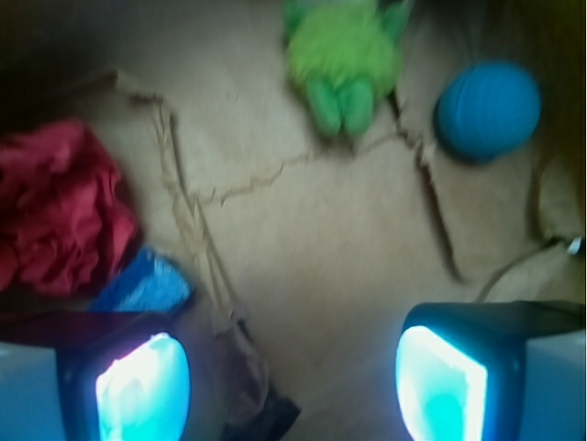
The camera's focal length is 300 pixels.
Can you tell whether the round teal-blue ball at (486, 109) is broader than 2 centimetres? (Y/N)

Y

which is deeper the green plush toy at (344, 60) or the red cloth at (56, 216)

the green plush toy

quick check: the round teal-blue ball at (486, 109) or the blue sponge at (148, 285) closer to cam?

the blue sponge

